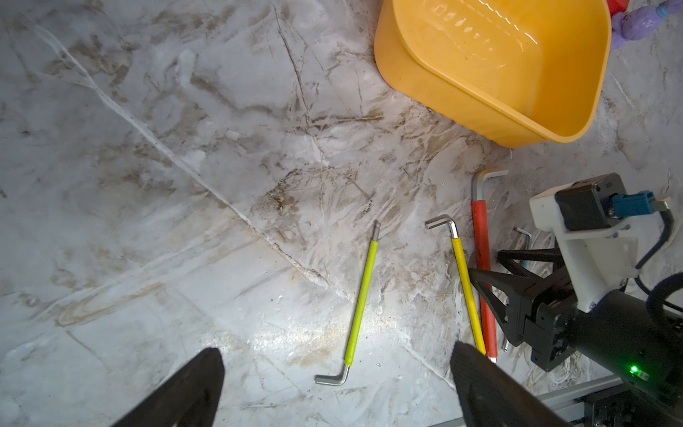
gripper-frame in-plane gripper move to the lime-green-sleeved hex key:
Left 0.012 m, down 0.154 m.
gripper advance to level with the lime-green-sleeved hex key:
0.086 m.
